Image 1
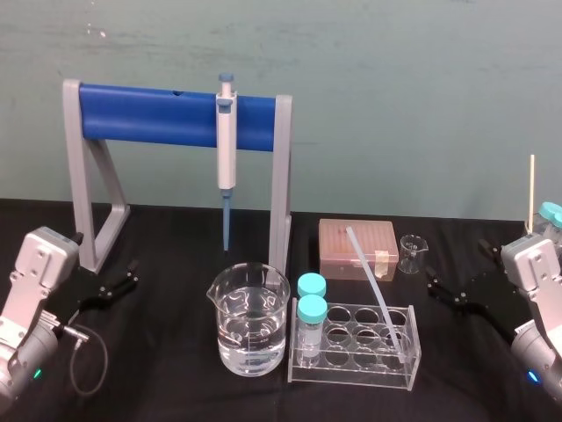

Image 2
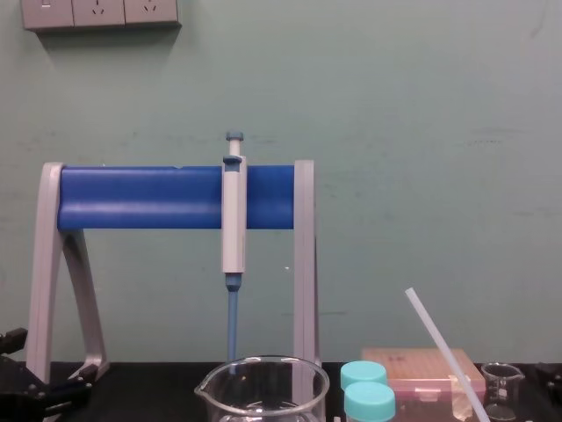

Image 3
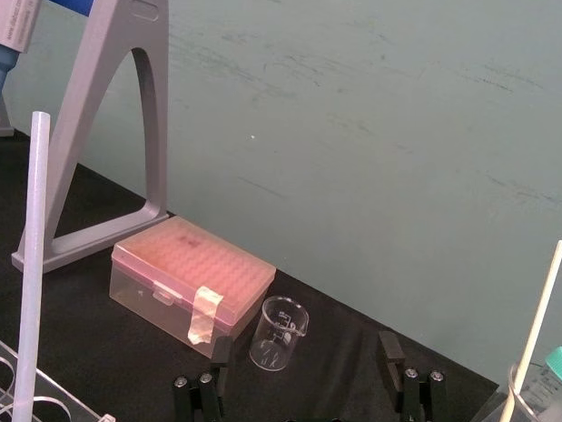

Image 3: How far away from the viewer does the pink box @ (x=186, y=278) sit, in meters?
0.281

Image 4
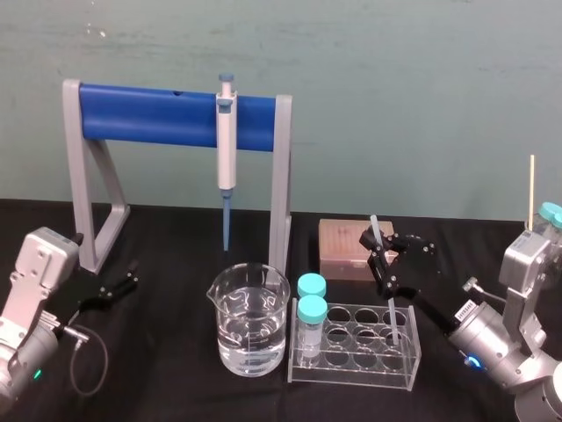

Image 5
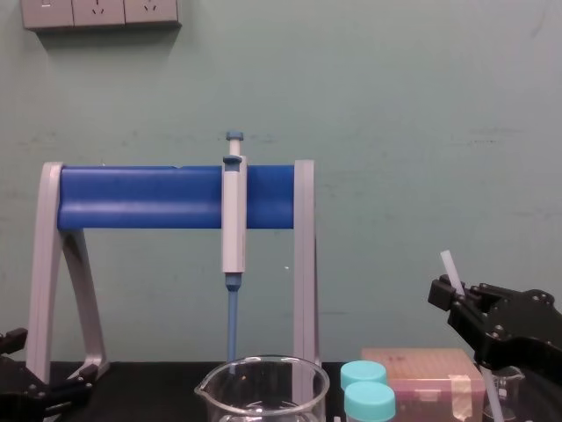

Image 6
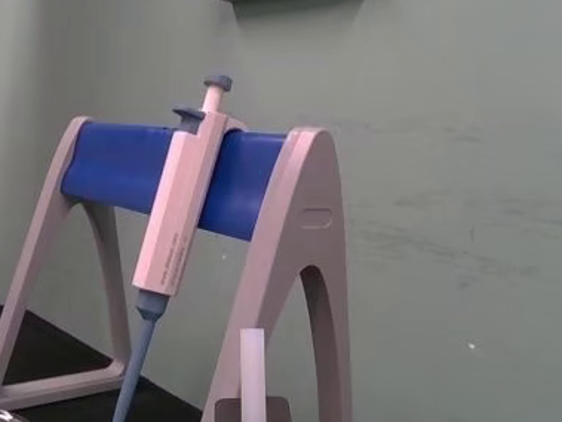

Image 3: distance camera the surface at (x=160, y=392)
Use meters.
0.245

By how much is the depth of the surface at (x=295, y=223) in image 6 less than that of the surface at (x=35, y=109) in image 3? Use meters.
0.532

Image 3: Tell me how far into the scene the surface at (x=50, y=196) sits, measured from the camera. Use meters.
0.281

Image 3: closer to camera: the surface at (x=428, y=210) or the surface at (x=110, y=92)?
surface at (x=428, y=210)

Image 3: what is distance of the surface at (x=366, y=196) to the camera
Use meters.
0.642

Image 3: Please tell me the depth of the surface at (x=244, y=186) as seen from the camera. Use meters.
0.726

